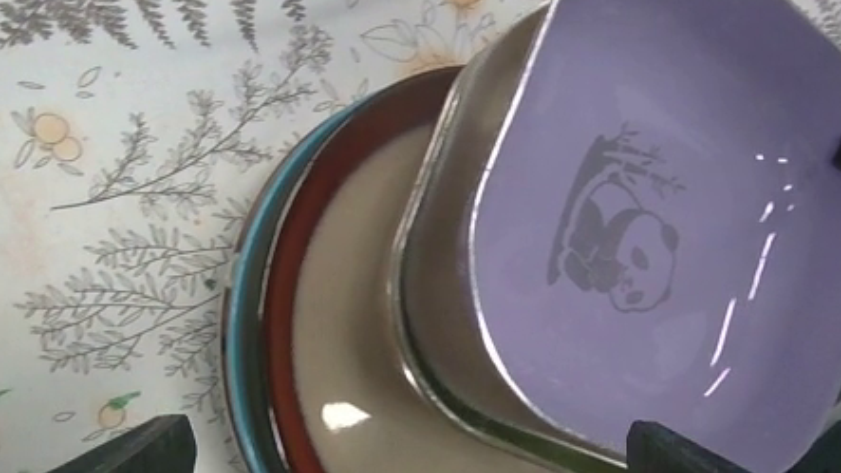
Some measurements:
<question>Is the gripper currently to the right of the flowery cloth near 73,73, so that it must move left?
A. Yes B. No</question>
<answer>A</answer>
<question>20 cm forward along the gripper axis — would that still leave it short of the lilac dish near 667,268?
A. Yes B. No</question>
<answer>B</answer>
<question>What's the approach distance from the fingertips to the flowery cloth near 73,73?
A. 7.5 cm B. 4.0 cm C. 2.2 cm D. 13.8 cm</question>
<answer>D</answer>
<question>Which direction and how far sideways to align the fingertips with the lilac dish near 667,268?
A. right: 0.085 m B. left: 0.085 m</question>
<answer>A</answer>
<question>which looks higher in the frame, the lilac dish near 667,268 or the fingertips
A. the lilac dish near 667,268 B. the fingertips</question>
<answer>A</answer>
